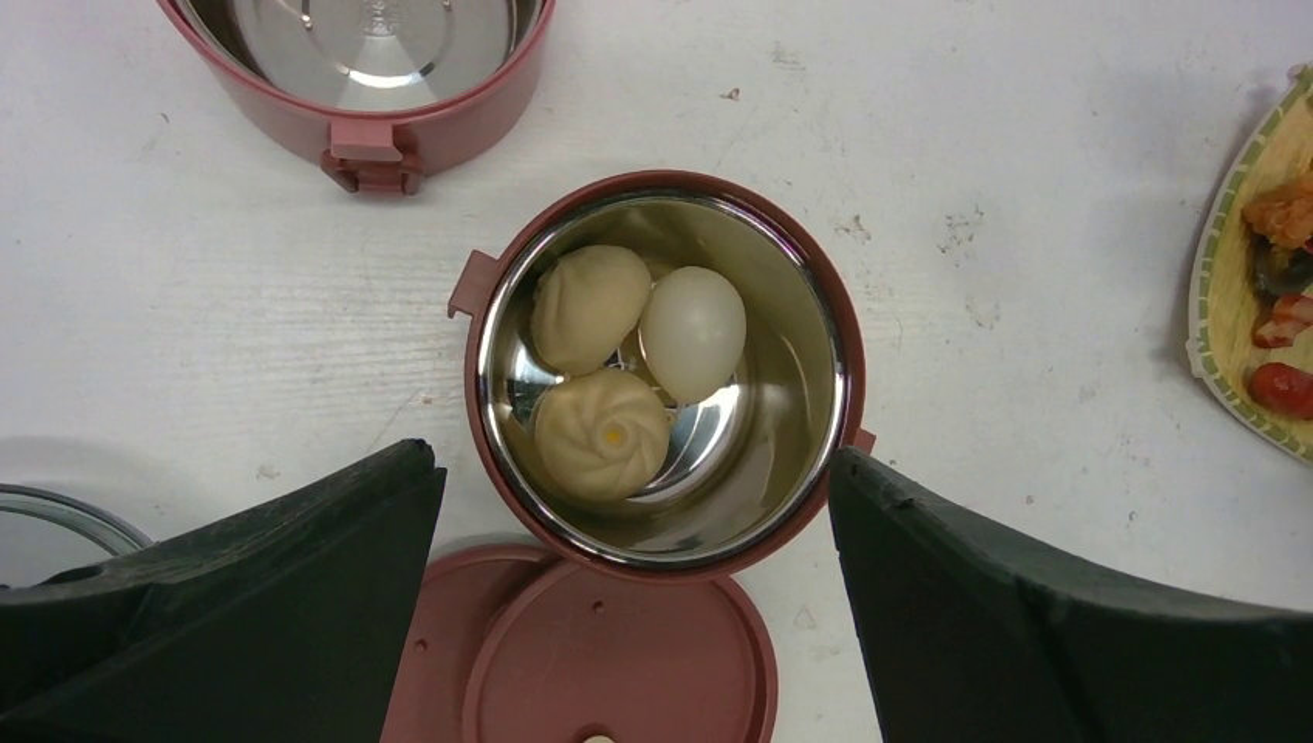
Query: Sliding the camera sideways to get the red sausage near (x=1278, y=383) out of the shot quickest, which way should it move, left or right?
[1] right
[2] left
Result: 2
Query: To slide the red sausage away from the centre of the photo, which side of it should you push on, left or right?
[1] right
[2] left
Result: 2
